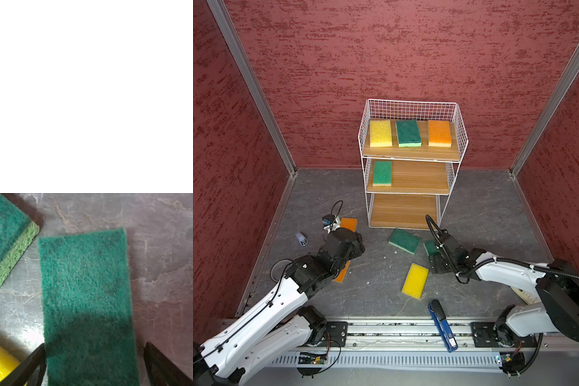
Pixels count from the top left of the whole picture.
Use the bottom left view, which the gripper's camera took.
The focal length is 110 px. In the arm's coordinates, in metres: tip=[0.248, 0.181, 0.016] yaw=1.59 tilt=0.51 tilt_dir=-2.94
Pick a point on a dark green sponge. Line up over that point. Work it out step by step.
Dark green sponge: at (86, 293)
Going straight down, the gripper lands at: (93, 350)
Offset right in the picture ≈ -0.003 m
Offset up in the picture ≈ 0.046 m
Picture right, in the arm's axes = (cos(yaw), sin(yaw)) = (cos(1.59), sin(1.59)) = (-0.019, 1.000)
Picture up, in the arm's axes = (-sin(yaw), cos(yaw)) = (-1.000, -0.019)
Move = offset right × picture right + offset up × picture up = -0.003 × (-0.019, 1.000) + 0.046 × (-1.000, -0.019) = (-0.046, -0.004) m
Goal = tip + move = (0.248, 0.181) + (-0.046, -0.004) = (0.202, 0.177) m
Distance to move = √((-0.046)² + (-0.004)²) = 0.046 m
Lined up to begin with (within 0.02 m)? 0.046 ≥ 0.02, so no
